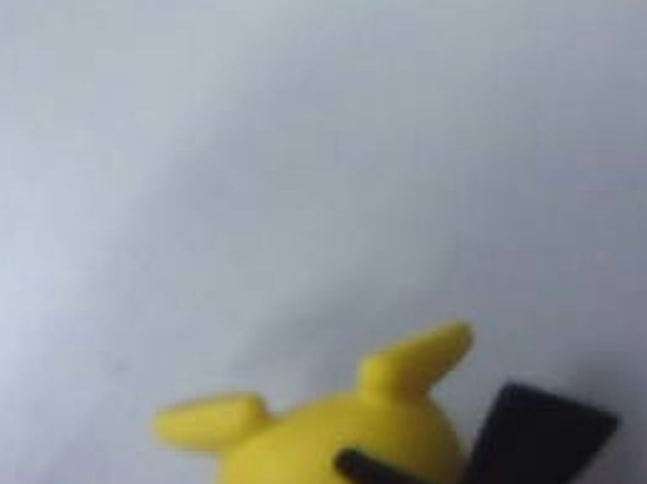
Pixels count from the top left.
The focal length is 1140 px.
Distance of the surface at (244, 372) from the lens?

141 millimeters

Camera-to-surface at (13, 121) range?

161 millimeters

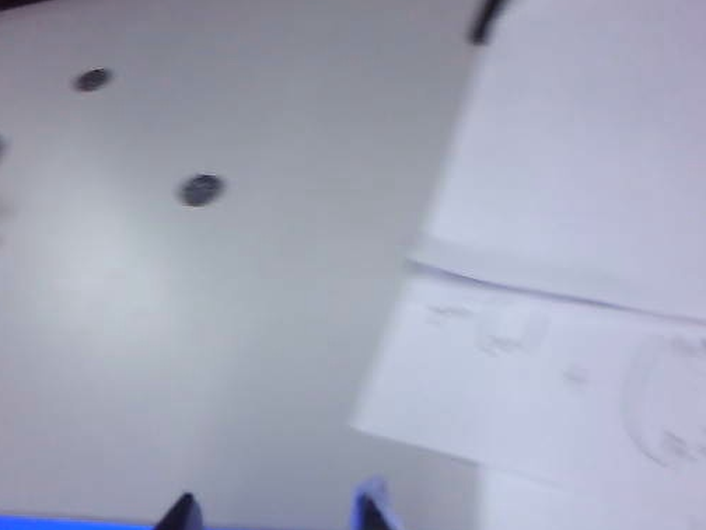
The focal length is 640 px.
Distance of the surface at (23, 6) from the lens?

419 millimeters

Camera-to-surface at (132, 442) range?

205 millimeters

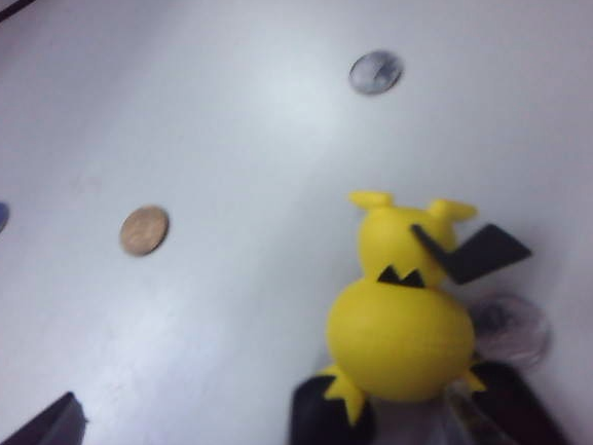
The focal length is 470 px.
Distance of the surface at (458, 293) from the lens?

126 millimeters

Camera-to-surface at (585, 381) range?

108 millimeters

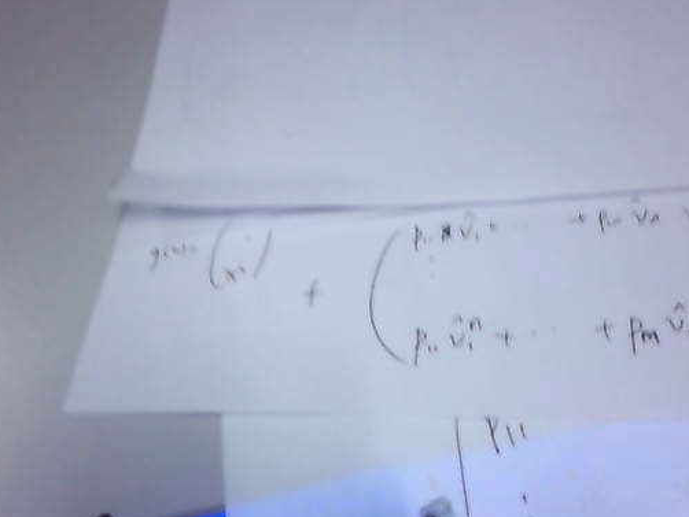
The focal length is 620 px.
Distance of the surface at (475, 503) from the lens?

130 millimeters

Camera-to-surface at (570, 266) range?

162 millimeters

